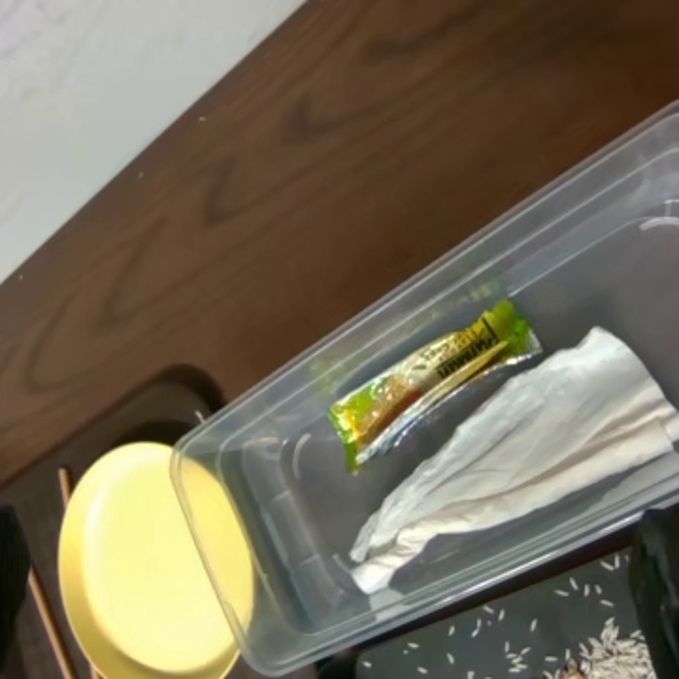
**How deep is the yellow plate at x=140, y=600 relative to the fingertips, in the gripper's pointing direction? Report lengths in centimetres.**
That'd be 27.2 centimetres.

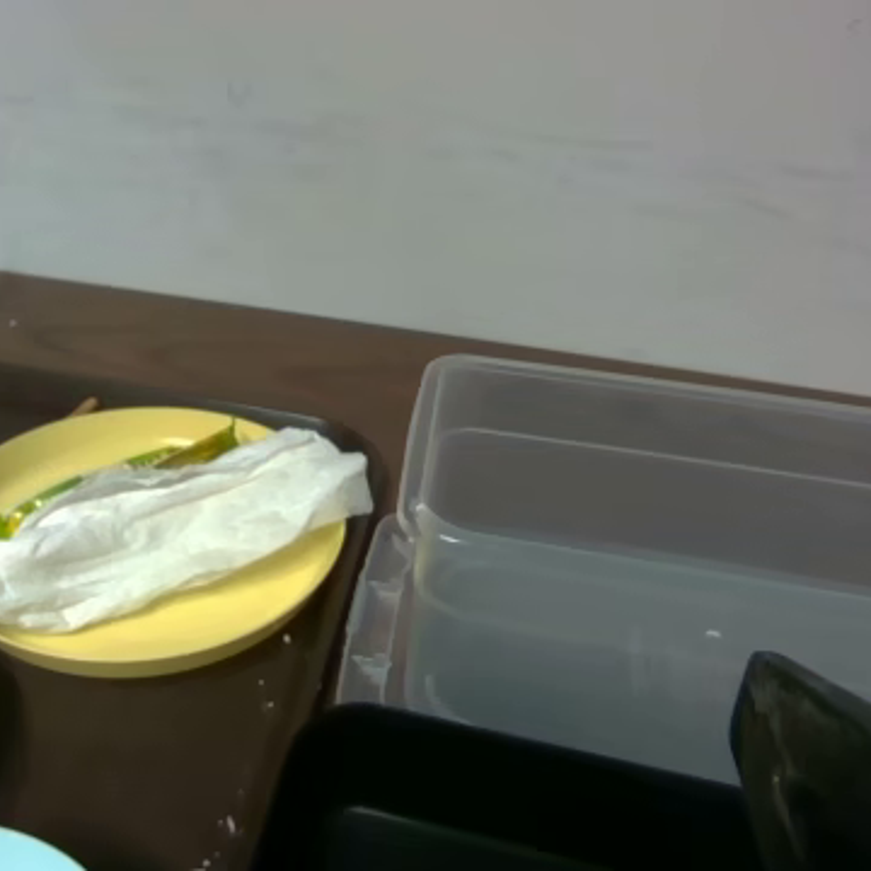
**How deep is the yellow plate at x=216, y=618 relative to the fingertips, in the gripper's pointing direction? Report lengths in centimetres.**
That'd be 19.4 centimetres.

